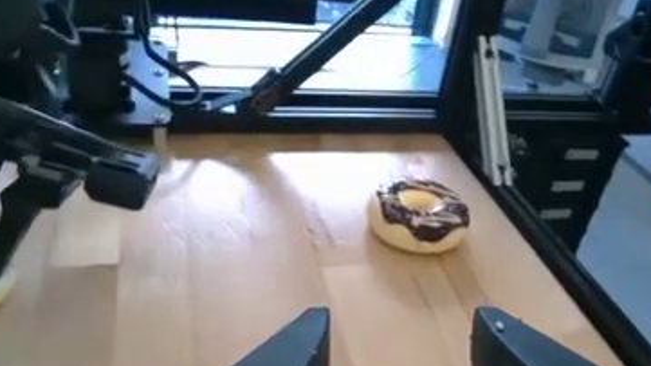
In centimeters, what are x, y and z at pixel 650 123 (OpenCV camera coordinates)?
(41.5, -7.6, 73.1)

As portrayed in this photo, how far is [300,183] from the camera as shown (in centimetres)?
53.8

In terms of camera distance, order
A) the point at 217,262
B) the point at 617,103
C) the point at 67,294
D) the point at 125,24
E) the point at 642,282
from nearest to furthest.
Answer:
1. the point at 67,294
2. the point at 217,262
3. the point at 125,24
4. the point at 617,103
5. the point at 642,282

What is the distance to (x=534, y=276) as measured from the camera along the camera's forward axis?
46.0 centimetres

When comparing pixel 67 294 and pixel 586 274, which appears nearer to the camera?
pixel 67 294

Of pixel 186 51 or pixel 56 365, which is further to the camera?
pixel 186 51

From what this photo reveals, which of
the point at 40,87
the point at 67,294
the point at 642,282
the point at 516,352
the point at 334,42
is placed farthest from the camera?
the point at 642,282

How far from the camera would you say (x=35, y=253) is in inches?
16.27

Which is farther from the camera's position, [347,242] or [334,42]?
[334,42]

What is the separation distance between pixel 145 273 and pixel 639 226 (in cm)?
212.5

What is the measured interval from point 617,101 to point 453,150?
9.80 inches

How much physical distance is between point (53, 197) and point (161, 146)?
0.227 metres

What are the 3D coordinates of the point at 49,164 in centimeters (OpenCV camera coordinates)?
(-15.3, -0.9, 33.2)

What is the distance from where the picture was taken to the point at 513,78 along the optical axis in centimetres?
260.4

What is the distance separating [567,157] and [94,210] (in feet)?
1.785

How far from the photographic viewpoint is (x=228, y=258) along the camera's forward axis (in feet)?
1.423

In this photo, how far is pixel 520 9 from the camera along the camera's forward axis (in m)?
2.498

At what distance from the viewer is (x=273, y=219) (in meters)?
0.482

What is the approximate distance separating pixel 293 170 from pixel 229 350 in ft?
0.759

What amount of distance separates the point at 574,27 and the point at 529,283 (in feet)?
7.755

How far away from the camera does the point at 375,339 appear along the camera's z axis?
37.9 centimetres

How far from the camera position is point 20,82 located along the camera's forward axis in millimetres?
315

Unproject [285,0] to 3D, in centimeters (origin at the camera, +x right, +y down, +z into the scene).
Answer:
(-5.6, -26.1, 87.0)
